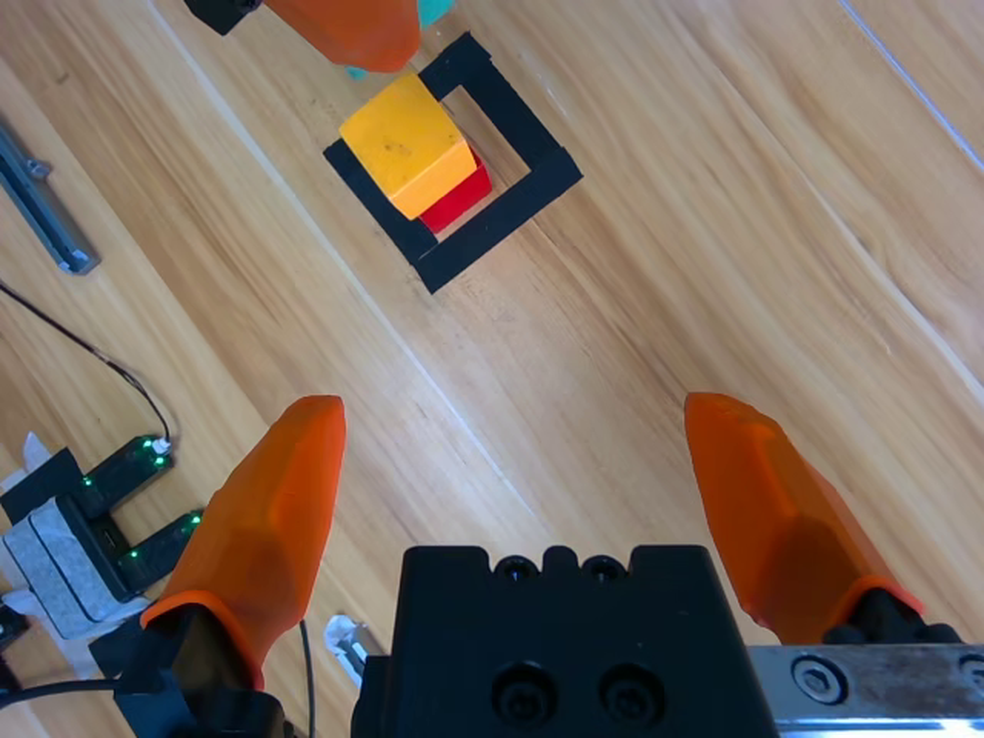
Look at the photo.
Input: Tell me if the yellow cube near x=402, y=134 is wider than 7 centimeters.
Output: Nope.
